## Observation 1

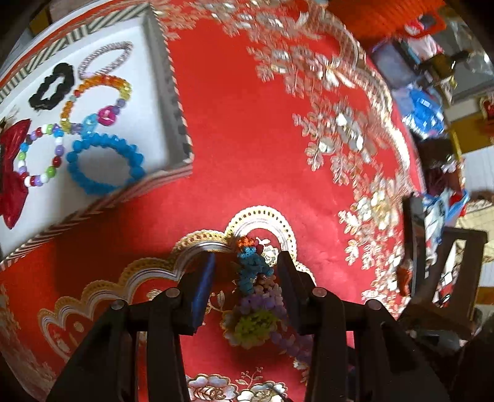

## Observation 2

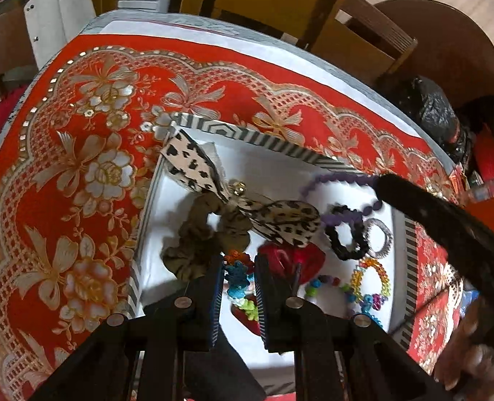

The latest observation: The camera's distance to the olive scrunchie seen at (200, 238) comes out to 0.164 metres.
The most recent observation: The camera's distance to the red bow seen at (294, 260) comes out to 0.187 metres.
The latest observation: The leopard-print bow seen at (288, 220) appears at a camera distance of 0.170 metres.
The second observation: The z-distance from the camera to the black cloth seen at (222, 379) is 0.114 metres.
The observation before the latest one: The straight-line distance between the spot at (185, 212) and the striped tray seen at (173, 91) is 0.083 metres.
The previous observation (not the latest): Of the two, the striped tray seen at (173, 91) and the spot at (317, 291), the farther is the striped tray seen at (173, 91).
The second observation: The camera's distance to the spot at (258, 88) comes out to 0.270 metres.
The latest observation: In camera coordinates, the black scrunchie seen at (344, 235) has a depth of 0.240 metres.
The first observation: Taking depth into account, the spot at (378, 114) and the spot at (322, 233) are 0.225 metres apart.
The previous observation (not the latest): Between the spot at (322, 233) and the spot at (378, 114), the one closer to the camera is the spot at (322, 233).
